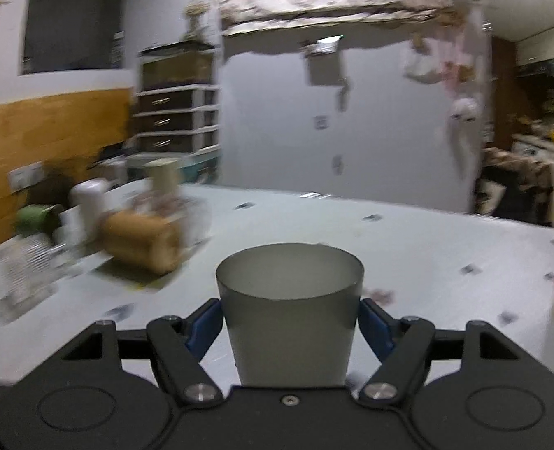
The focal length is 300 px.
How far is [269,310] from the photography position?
0.350 ft

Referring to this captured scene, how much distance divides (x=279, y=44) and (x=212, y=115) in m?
0.43

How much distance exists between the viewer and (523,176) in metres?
1.02

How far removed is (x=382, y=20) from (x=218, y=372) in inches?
48.69

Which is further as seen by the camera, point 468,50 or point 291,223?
point 468,50

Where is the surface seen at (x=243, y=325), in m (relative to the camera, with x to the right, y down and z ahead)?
(-0.013, 0.039, 0.115)

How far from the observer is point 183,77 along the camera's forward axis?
3.740 ft

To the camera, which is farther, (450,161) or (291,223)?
(450,161)

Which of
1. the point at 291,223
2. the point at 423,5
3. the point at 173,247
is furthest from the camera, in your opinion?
the point at 423,5

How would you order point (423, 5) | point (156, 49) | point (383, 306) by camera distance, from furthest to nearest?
point (156, 49), point (423, 5), point (383, 306)

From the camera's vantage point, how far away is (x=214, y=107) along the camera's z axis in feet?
4.25

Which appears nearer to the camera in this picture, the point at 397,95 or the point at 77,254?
the point at 77,254

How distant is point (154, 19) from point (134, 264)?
59.11 inches

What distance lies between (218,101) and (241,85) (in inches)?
5.27

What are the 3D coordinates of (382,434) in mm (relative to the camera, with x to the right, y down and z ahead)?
(18, 38, 43)

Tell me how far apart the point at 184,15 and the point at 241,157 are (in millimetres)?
741

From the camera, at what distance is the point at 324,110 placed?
1.19m

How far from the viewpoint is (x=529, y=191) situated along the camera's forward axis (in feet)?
3.34

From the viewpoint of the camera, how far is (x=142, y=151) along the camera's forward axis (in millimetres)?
1286

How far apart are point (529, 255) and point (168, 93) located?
1.32 metres

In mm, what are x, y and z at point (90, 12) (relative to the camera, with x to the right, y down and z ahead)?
(-1000, -1109, 1097)

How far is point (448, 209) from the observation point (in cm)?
114.6

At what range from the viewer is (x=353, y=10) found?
37.82 inches
